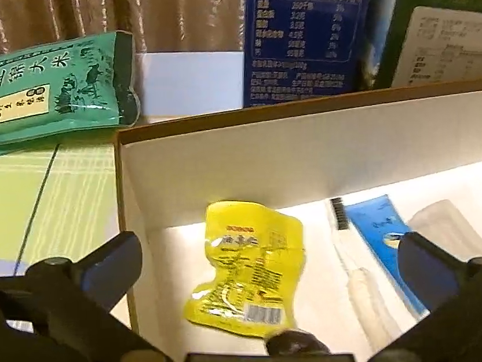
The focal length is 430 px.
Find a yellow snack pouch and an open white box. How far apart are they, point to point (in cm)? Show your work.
Yellow snack pouch: pixel (246, 267), depth: about 30.6 cm
Open white box: pixel (310, 122), depth: about 29.9 cm
Offset in the image plane: about 11.5 cm
Depth offset = 30.6 - 29.9 = 0.7 cm
Straight-line distance = sqrt(offset in the image plane^2 + depth offset^2) = sqrt(11.5^2 + 0.7^2) = 11.5 cm
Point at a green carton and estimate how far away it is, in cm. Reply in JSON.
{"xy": [449, 29], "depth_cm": 31.4}
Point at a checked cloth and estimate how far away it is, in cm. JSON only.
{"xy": [3, 214], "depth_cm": 33.3}
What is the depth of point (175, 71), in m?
0.490
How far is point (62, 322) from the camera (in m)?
0.069
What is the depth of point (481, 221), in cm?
36.3
